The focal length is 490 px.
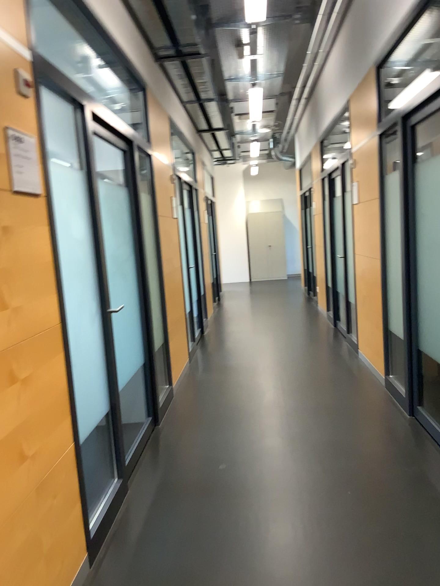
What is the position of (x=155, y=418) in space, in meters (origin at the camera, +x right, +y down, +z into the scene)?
(-0.48, 0.94, 3.59)

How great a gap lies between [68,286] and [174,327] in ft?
7.45

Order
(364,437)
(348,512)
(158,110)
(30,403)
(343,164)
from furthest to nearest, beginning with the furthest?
(343,164) > (158,110) > (364,437) > (348,512) > (30,403)

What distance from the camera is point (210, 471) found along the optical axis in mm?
2850

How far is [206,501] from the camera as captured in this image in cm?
253

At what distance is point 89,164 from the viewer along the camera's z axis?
2.55 metres

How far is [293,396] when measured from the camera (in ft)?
13.2

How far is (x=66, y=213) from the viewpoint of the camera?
2160 millimetres

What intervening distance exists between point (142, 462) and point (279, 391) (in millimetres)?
1526

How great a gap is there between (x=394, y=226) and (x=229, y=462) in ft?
6.24

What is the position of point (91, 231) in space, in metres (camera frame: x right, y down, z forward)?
(-0.67, -0.31, 2.53)

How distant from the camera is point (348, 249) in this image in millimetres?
4914

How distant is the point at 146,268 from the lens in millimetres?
4027

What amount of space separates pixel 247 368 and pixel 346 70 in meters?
2.93

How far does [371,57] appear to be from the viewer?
3670 mm

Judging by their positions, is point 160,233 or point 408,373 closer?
point 408,373

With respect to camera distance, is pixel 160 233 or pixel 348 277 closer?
pixel 160 233

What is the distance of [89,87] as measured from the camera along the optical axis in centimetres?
400

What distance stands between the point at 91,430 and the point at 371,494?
1437 mm

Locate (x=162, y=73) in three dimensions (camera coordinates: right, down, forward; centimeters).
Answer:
(-58, -218, 488)

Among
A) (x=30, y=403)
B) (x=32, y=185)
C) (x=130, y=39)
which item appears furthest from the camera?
(x=130, y=39)

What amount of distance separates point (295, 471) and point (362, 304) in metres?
2.14

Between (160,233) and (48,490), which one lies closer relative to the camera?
(48,490)
